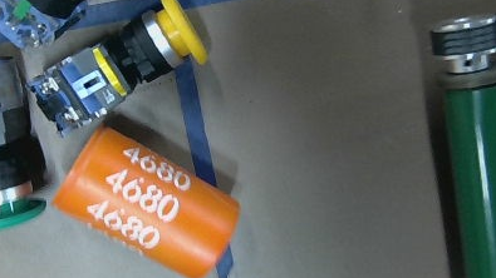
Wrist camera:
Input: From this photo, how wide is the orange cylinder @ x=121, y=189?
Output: Looks like 44 millimetres.
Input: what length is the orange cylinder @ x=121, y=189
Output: 79 millimetres.
